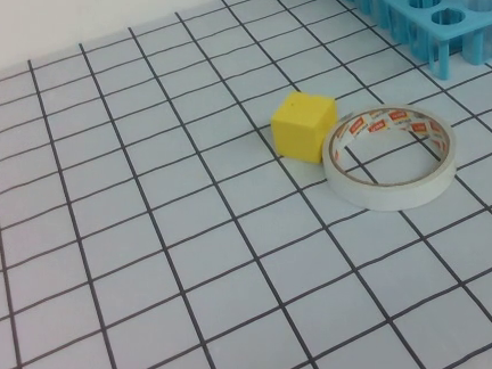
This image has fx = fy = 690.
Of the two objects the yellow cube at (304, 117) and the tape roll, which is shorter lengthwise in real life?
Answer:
The yellow cube
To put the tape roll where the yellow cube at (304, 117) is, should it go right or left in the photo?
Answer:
Left
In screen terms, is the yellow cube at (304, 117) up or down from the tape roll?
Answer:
Up
